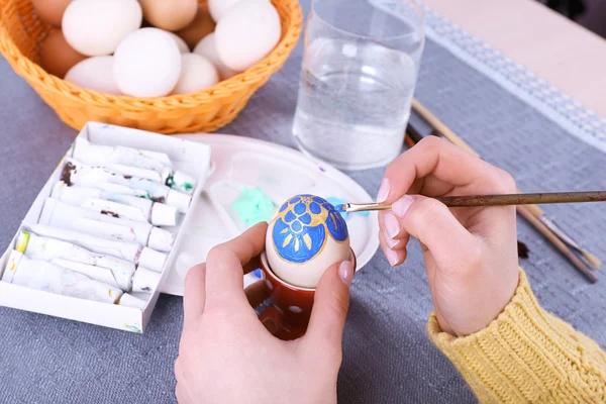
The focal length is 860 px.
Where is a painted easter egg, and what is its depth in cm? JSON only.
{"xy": [306, 240], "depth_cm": 47.4}
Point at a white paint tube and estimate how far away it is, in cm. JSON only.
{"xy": [106, 246], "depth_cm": 52.6}
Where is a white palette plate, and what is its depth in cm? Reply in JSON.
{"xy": [275, 185], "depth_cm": 62.4}
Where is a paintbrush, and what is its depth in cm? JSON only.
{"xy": [503, 203], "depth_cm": 47.4}
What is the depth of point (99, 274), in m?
0.509
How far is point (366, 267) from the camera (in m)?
0.575
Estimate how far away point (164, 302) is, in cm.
53.5
